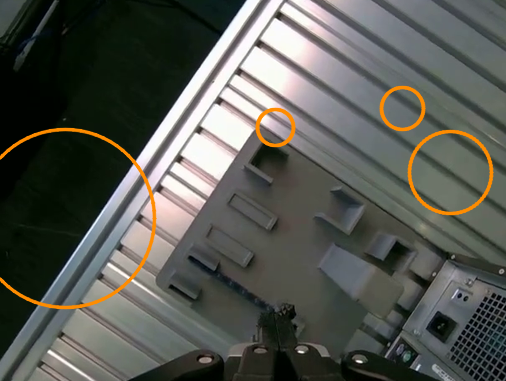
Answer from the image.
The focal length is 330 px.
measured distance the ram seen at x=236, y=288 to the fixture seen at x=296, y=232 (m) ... 0.09
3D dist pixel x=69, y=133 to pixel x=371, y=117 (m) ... 1.14
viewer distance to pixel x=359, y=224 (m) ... 0.37
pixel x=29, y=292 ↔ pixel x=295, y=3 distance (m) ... 1.28
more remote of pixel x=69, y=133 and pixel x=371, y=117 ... pixel x=69, y=133
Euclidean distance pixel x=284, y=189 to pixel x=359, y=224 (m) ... 0.09
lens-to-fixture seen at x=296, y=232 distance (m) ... 0.37
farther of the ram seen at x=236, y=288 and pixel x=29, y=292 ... pixel x=29, y=292
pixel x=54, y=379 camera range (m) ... 0.36
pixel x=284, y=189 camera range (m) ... 0.37
